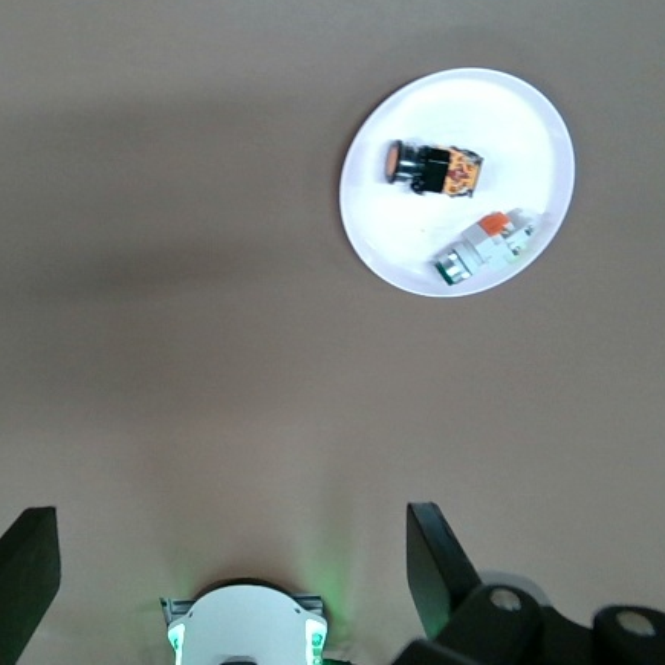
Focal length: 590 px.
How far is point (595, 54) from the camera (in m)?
0.44
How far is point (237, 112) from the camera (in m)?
0.46
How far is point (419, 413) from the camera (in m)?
0.58
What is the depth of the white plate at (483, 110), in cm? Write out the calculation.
Actual size: about 18.5 cm
Opposite edges: (341, 182), (572, 182)
Size in pixels = 572 - 341 = 231 px
Depth = focal length * actual size / size in pixels = 590 * 18.5 / 231 = 47.3 cm
